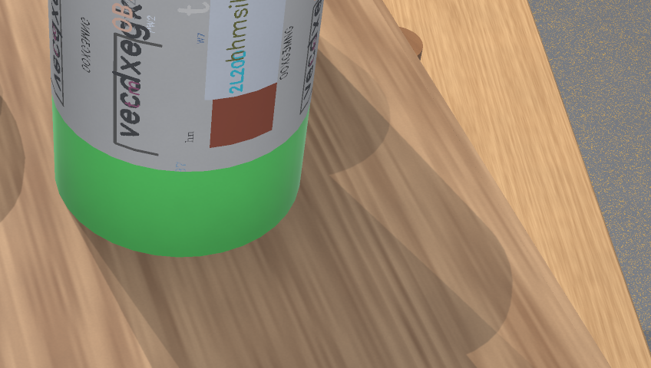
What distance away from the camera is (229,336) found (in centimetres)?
45.2

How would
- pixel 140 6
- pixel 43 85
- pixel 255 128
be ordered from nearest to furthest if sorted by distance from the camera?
pixel 140 6, pixel 255 128, pixel 43 85

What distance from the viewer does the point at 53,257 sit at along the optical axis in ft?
1.535

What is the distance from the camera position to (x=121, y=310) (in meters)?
0.455

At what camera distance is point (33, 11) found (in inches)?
22.11

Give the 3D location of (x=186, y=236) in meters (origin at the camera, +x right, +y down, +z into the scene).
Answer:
(-0.046, 0.018, 0.468)

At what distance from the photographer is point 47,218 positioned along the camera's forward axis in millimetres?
481

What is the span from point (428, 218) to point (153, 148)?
111mm

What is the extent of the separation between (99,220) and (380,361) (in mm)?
106

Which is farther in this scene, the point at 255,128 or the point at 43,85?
the point at 43,85

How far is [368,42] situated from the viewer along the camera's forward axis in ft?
1.871

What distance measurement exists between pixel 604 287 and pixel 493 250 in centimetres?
50.8

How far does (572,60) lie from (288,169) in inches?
72.82

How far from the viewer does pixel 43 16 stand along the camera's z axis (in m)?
0.560

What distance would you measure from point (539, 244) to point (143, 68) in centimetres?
62.4

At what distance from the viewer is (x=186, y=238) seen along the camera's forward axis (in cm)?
46.8

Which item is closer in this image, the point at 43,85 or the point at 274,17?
the point at 274,17

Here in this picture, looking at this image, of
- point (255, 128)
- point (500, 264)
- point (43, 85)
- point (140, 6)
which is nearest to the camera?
point (140, 6)

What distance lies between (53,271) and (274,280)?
73 millimetres

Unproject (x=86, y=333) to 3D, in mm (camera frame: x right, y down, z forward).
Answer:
(-76, 47, 447)

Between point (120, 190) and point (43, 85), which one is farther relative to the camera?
point (43, 85)

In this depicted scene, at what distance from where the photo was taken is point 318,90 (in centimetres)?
54.5

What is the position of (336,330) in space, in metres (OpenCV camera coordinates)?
(0.004, 0.048, 0.458)
